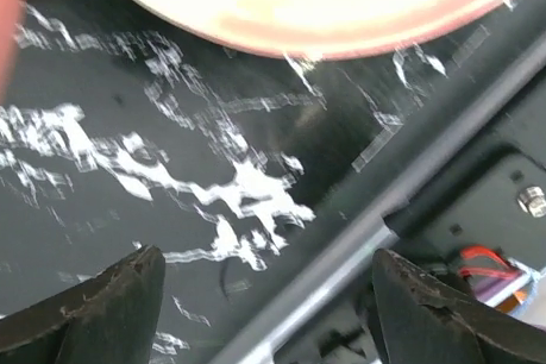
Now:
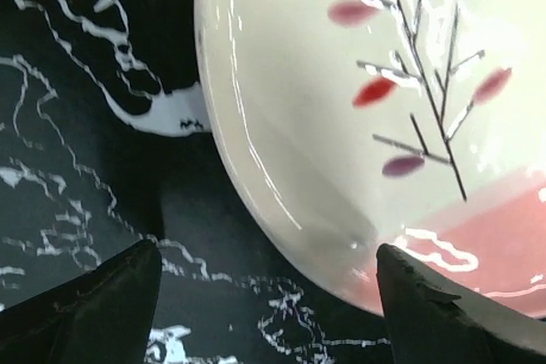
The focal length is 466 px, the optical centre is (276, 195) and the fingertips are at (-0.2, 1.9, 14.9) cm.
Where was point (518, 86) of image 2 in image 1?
out of view
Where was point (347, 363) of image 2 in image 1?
[257, 130]
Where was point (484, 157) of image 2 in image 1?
out of view
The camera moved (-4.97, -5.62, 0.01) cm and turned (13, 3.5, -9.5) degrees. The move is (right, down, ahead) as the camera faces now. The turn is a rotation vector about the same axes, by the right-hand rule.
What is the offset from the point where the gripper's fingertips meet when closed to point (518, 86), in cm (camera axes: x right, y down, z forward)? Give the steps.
Same point in image 1: out of view, so can't triangulate
Estimated depth ≈ 13.6 cm
Right of the camera = (x − centre x) × depth / focal length = (518 − 276) × 13.6 / 466 = 7.1 cm
Down from the camera = (y − centre y) × depth / focal length = (86 − 195) × 13.6 / 466 = -3.2 cm
Offset = (right, down, depth) − fingertips = (7.1, -3.2, 13.6) − (-0.2, 1.9, 14.9) = (7.3, -5.1, -1.3) cm
Would the fingertips close on that exact spot? no
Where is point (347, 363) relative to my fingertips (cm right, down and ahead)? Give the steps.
Same point in image 1: (257, 130)
Lens distortion: small
Corrected for the turn = (257, 130) rotated by (-13, -3.5, 9.5) degrees = (231, 231)
Disparity in y = 231 − 363 = -132 px
Pixels from centre = 231 − 195 = 36 px
Depth = (focal length × move down − pixels from centre × move ahead) / disparity = (466 × (-5.62) − 36 × 0.01) / (-132) = (-2618.92 − 0.36) / (-132) = -2619.28 / (-132) = 19.8 cm
Right of the camera = (x − centre x) × depth / focal length = (347 − 276) × 19.8 / 466 = 3.0 cm
Down from the camera = (y − centre y) × depth / focal length = (363 − 195) × 19.8 / 466 = 7.1 cm
Offset = (right, down, depth) − fingertips = (3.0, 7.1, 19.8) − (-0.2, 1.9, 14.9) = (3.2, 5.2, 4.9) cm
Would the fingertips close on that exact spot? no
